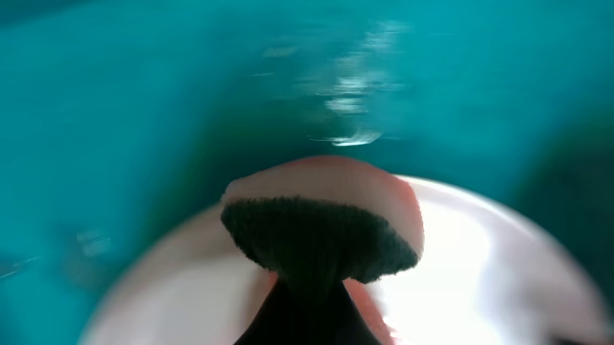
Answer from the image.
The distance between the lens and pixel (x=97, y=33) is 10.6 centimeters.
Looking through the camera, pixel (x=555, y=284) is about 11.3 centimeters away.
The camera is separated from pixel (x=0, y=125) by 10.9 centimeters.
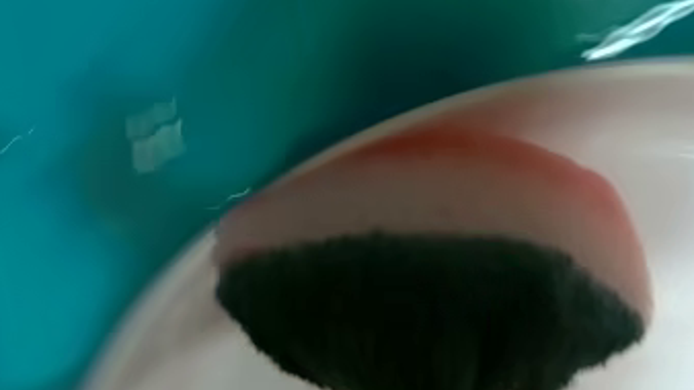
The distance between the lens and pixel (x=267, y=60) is 10.7 centimeters.
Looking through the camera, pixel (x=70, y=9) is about 11.1 centimeters away.
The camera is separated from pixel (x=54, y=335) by 12.5 centimeters.
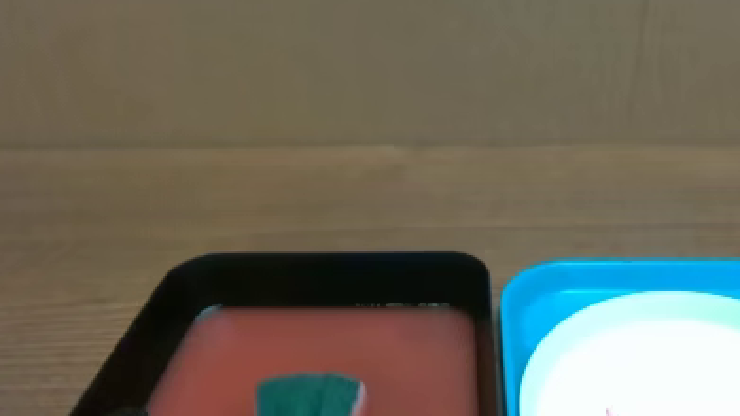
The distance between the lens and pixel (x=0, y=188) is 60.0 centimeters.
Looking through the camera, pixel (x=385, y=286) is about 37.4 centimeters away.
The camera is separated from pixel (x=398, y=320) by 36.8 centimeters.
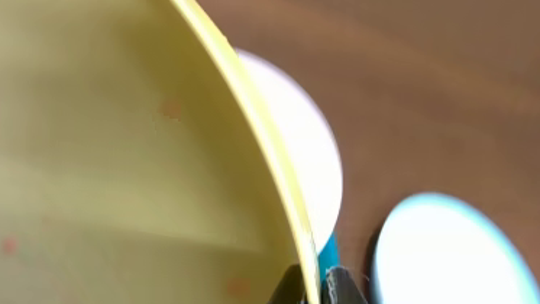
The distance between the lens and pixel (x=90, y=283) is 13.9 centimeters.
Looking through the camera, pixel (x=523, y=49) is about 65.6 centimeters away.
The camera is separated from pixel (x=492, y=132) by 59.8 centimeters.
